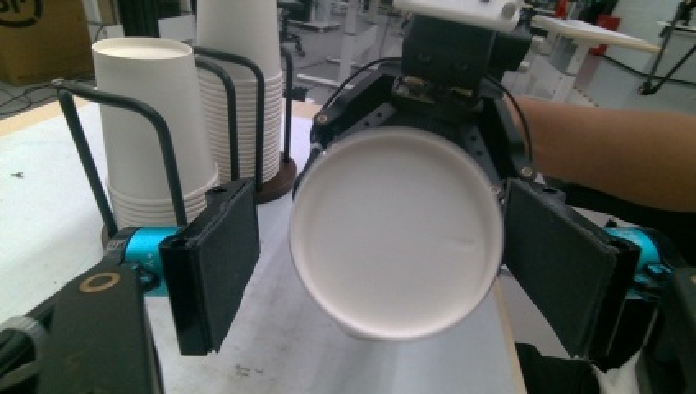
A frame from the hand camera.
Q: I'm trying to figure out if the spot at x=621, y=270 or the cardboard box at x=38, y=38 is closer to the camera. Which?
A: The spot at x=621, y=270.
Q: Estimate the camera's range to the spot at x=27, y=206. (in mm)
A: Approximately 292 millimetres.
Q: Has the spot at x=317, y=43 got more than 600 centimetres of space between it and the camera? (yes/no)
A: No.
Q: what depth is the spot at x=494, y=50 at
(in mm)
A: Approximately 169 millimetres.
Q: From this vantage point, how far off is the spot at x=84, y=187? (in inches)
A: Approximately 12.7 inches.
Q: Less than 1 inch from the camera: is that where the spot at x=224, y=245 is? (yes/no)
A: No.
